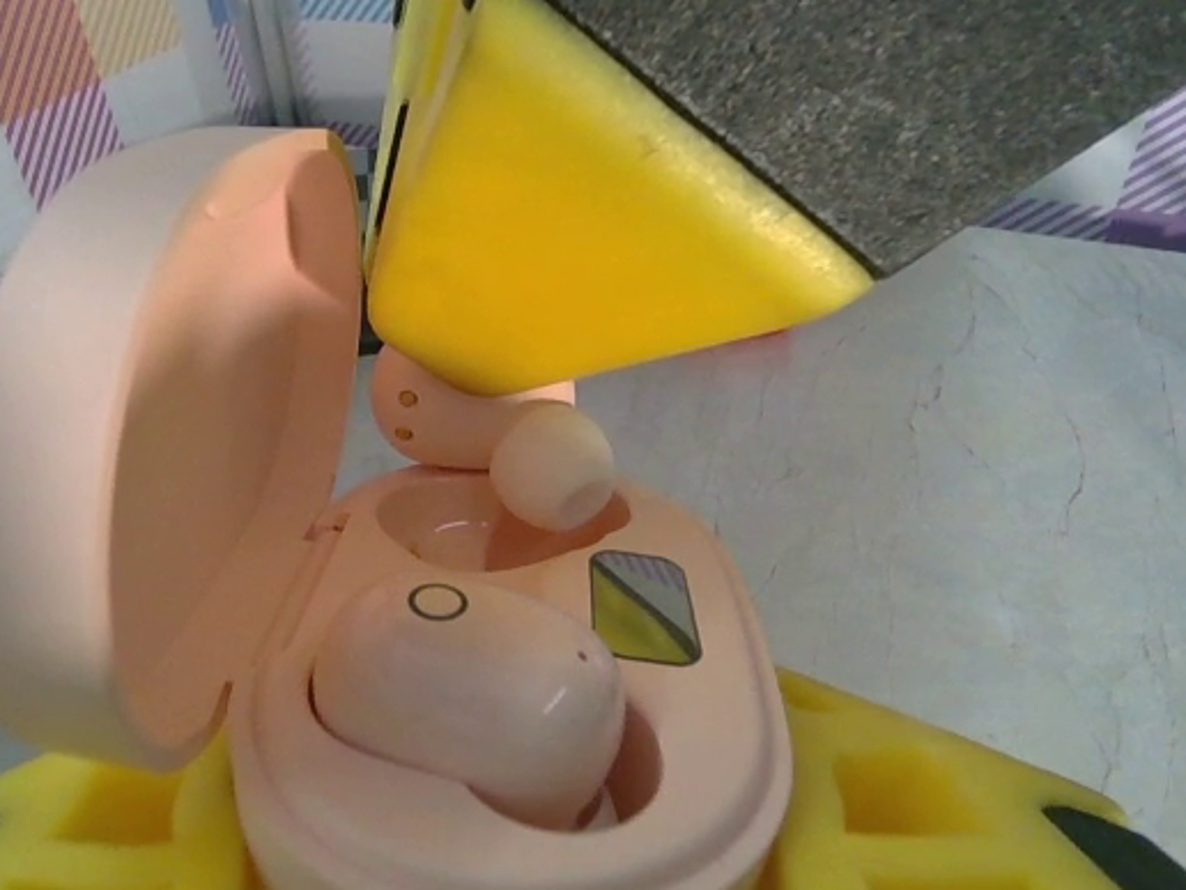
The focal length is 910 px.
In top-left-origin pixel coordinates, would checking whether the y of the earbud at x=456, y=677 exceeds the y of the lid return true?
yes
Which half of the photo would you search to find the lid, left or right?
left
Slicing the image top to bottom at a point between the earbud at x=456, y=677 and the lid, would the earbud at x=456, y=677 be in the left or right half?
right
